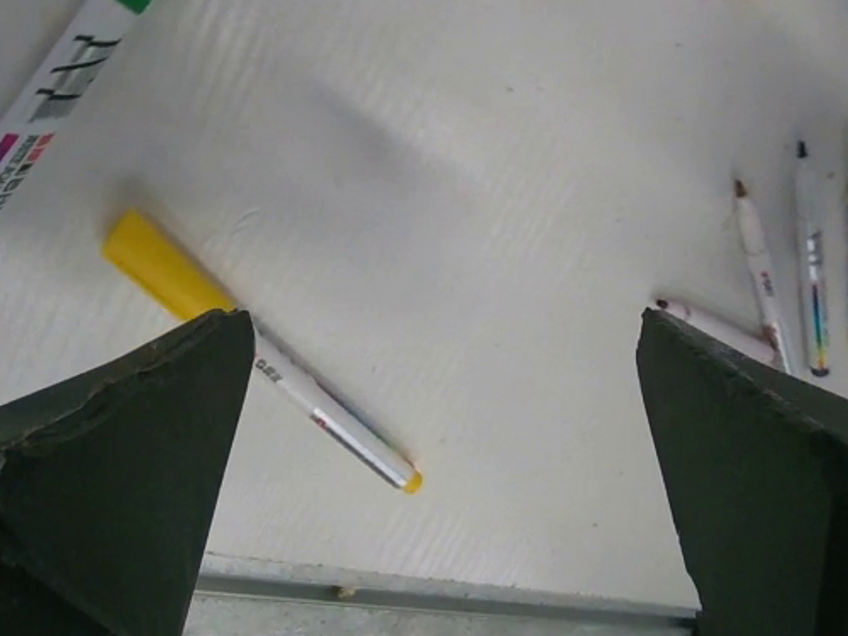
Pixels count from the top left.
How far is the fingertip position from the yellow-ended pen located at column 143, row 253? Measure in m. I estimate 0.083 m.
